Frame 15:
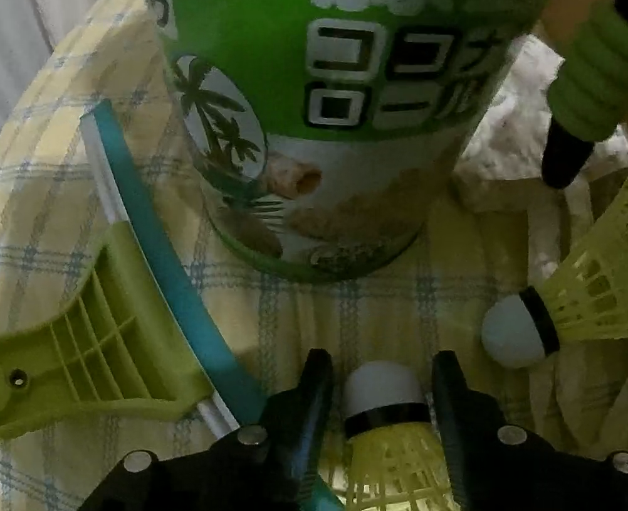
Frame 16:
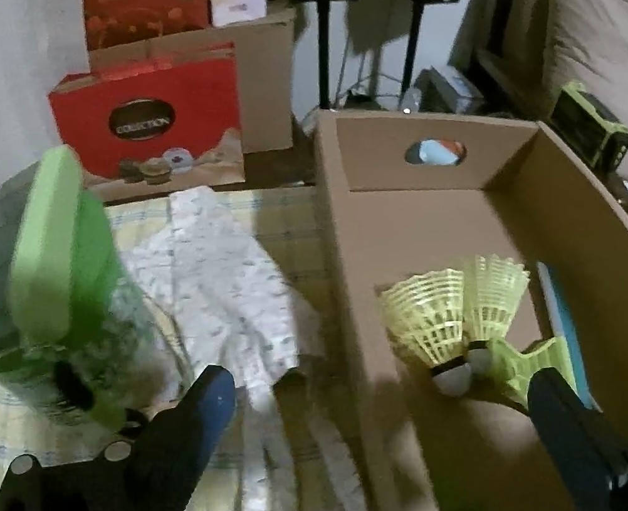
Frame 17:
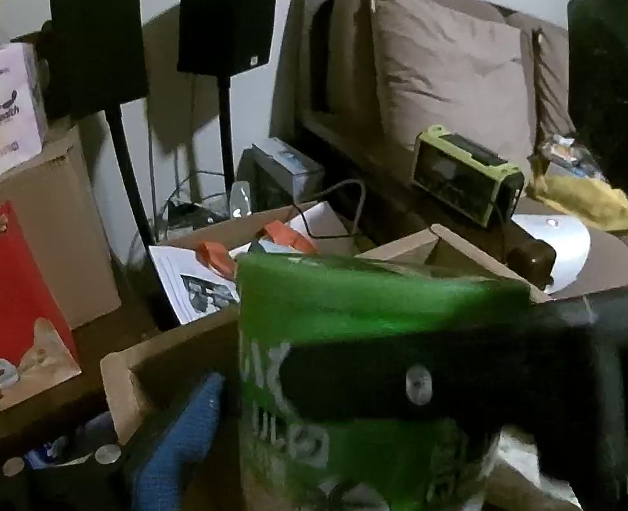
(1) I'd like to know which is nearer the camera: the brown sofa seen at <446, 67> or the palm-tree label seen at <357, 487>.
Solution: palm-tree label
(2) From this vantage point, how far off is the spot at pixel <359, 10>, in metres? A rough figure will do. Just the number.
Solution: 0.73
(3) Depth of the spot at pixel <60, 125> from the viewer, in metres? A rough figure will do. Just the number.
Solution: 0.50
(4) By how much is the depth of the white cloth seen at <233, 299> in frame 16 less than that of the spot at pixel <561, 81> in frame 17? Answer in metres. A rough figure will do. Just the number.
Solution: 0.76
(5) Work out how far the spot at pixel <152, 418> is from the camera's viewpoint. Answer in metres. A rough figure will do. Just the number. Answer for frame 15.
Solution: 0.12
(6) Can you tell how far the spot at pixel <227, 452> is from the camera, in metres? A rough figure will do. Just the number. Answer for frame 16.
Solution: 0.22
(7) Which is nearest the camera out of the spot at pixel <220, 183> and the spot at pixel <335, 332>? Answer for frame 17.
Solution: spot at pixel <335, 332>
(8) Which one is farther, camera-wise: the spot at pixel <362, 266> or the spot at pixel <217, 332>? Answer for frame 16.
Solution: spot at pixel <217, 332>
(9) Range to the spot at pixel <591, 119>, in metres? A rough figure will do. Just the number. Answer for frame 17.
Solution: 0.11
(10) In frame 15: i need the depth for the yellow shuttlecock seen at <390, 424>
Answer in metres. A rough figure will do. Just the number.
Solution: 0.10
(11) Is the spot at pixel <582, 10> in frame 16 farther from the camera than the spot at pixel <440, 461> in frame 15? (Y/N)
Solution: Y
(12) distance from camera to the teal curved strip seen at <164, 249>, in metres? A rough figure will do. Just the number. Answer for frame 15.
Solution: 0.14
